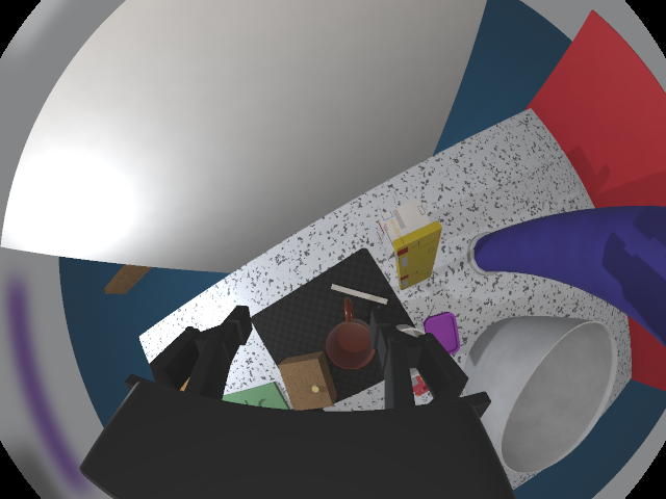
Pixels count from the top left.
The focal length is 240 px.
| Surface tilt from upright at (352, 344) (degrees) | 90 |
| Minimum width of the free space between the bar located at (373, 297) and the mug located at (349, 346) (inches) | 0.9 |
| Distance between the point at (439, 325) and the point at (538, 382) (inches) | 12.3 |
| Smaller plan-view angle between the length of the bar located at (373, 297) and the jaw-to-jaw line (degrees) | 16 |
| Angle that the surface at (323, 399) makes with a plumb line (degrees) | 90 |
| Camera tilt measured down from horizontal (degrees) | 78 |
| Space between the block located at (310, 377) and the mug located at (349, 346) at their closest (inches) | 1.3 |
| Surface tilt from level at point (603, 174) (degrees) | 90 |
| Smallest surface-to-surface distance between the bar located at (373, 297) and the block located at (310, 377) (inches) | 5.2 |
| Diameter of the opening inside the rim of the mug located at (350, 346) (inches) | 3.2 |
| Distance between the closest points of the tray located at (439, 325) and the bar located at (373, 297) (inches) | 3.4 |
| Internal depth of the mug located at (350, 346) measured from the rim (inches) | 3.0 |
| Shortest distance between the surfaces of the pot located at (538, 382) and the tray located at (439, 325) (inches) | 1.2 |
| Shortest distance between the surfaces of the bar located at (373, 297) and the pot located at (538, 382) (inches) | 8.2 |
